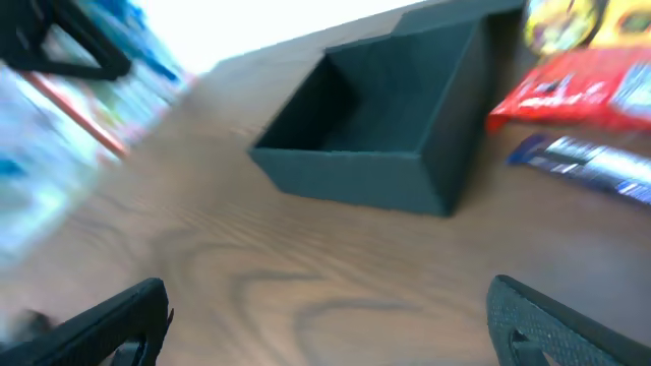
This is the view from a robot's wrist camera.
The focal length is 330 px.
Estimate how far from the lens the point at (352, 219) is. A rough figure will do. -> roughly 33cm
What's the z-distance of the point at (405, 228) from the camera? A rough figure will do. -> roughly 29cm
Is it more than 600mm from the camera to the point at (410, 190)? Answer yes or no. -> no
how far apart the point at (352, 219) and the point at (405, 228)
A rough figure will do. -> roughly 6cm
